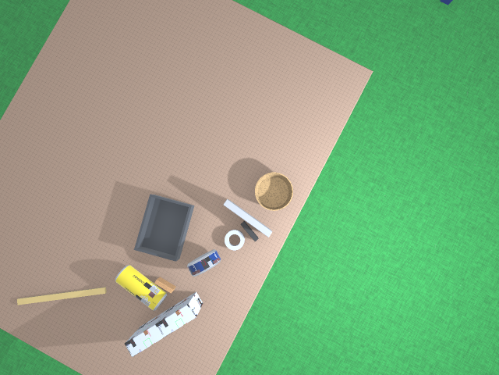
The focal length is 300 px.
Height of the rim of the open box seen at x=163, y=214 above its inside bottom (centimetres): 3.6 centimeters
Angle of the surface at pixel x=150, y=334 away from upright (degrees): 90 deg
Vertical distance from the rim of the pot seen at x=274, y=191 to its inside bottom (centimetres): 3.6 centimeters
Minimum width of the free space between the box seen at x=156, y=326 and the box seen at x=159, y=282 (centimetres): 3.6 centimeters
